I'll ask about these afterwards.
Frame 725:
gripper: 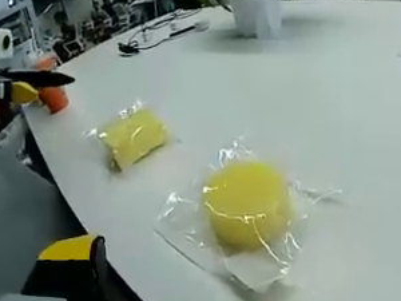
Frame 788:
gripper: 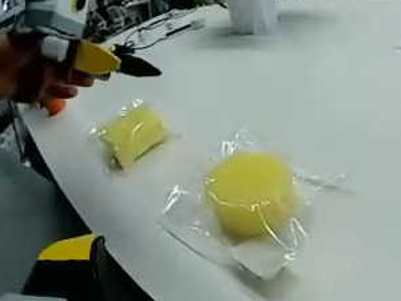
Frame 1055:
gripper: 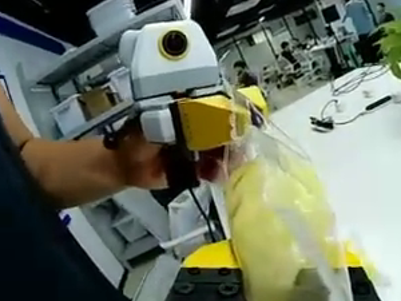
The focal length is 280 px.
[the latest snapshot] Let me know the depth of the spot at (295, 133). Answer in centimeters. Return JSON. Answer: {"result_cm": 111.9}
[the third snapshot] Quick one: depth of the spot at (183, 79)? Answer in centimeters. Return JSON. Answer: {"result_cm": 22.4}
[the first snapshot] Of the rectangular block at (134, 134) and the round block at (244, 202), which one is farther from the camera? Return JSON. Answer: {"result": "rectangular block"}
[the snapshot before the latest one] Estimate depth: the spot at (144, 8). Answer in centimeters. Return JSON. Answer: {"result_cm": 512.6}
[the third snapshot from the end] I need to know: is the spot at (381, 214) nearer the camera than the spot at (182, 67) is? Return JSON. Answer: {"result": true}
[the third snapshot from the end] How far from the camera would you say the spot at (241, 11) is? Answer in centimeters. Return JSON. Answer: {"result_cm": 69.3}
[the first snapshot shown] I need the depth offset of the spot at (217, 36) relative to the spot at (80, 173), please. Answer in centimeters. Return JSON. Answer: {"result_cm": 46.3}
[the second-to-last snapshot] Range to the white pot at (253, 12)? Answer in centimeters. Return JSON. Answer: {"result_cm": 69.0}
